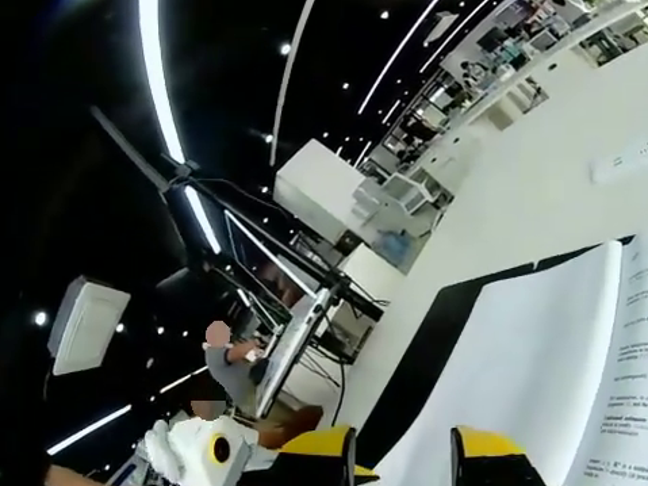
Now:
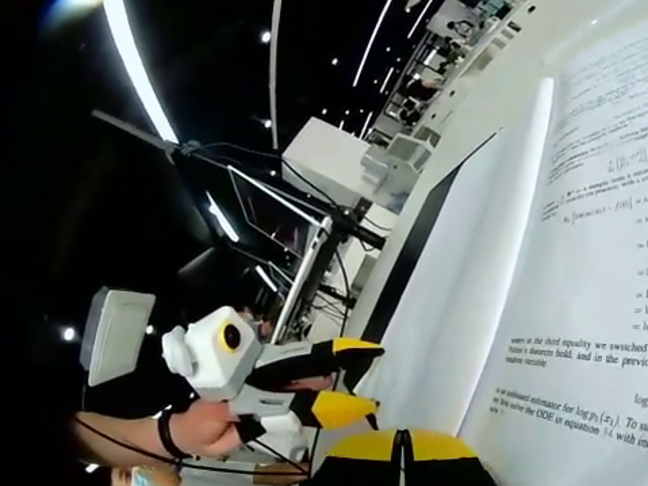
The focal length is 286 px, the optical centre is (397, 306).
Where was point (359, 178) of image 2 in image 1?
[348, 209]
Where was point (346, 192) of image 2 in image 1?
[333, 222]
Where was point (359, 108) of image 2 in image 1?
[359, 137]
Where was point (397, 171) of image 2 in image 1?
[387, 209]
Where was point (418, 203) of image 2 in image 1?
[430, 293]
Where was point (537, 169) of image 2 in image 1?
[593, 392]
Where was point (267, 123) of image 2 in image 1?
[268, 138]
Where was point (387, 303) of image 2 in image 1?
[391, 420]
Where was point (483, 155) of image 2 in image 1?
[518, 290]
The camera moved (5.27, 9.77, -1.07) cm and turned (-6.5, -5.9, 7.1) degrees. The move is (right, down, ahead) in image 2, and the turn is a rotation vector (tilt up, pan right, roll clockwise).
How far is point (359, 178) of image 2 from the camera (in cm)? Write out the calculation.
Same point in image 1: (348, 209)
Lens distortion: too large to triangulate
Depth by eye: about 409.4 cm
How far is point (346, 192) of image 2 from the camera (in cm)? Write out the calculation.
Same point in image 1: (333, 222)
Lens distortion: too large to triangulate
Depth by eye: about 421.3 cm
